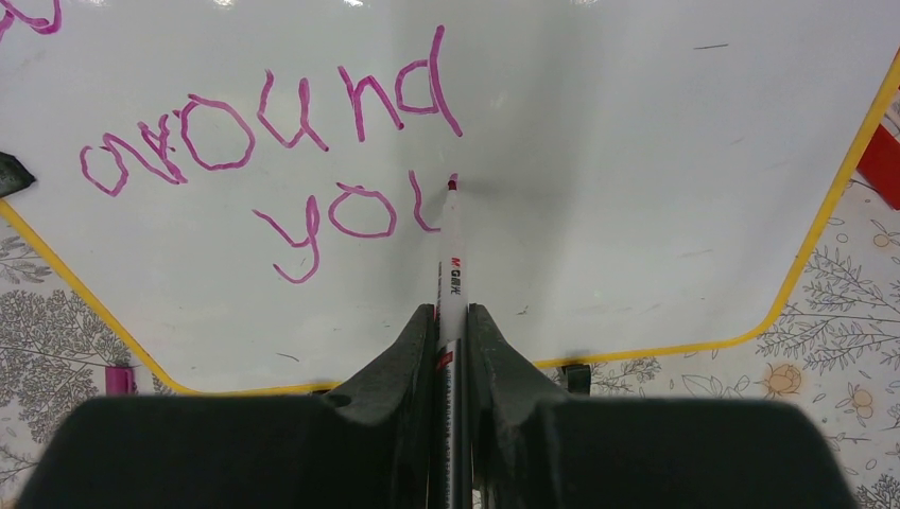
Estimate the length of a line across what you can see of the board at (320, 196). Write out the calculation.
True size ~ 34.4 cm
Opposite edges: (14, 196), (838, 196)
Apparent size = 838 - 14 = 824 px
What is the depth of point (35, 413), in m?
0.308
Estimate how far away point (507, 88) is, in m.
0.161
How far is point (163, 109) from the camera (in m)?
0.164
